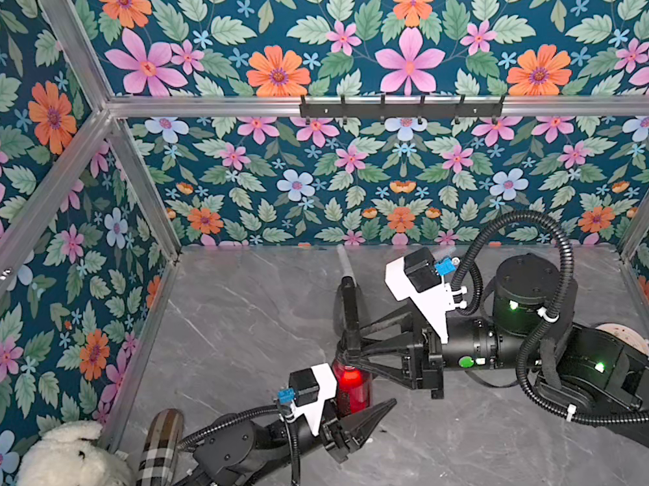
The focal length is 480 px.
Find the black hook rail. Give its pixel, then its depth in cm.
(342, 111), 93.0 cm
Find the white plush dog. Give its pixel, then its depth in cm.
(69, 485), 67.7 cm
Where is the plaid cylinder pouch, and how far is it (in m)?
(155, 474), 0.835 m
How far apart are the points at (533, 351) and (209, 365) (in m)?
0.760
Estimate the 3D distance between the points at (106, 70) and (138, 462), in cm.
74.1
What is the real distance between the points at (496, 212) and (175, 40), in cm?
78.6
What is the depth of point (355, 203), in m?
1.165
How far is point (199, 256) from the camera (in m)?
1.231
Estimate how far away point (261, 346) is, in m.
1.053
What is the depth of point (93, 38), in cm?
86.4
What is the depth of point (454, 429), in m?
0.925
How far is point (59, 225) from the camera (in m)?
0.847
